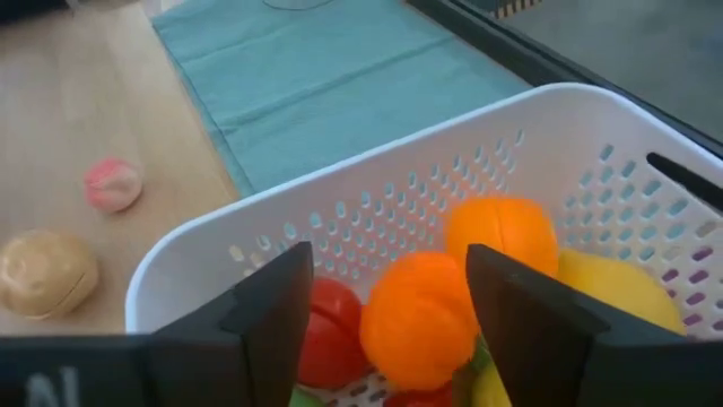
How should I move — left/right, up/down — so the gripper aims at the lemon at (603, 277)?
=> Approximately 9.0 cm to the right and 2.7 cm down.
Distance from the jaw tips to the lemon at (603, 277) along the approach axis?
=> Still 3.5 cm.
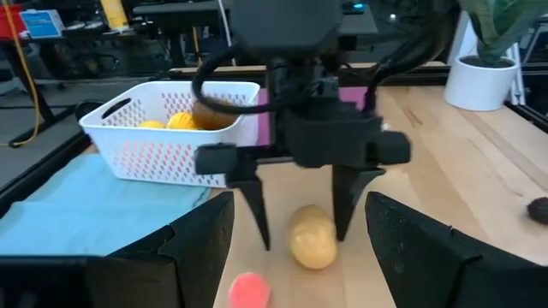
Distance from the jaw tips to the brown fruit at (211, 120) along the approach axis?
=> Still 27.5 cm.
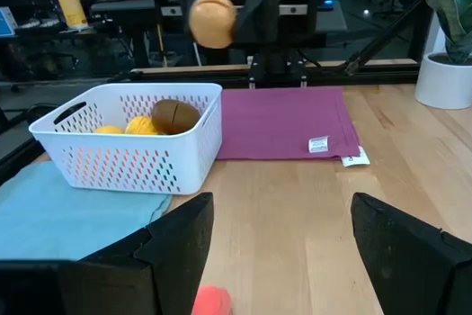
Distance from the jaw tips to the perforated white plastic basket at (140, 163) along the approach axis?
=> Still 19.0 cm.
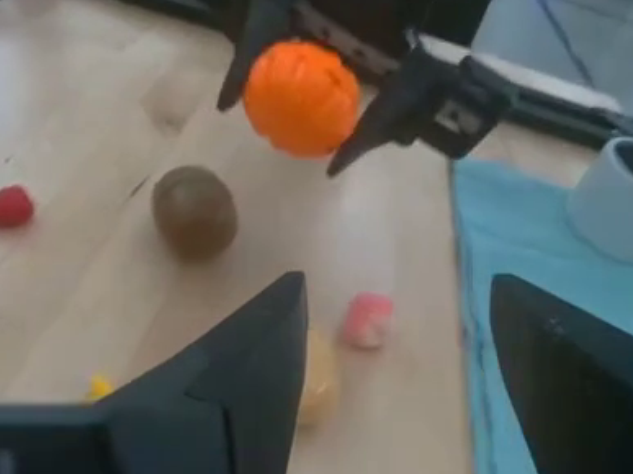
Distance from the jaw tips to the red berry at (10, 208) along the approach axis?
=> Still 20.4 cm.
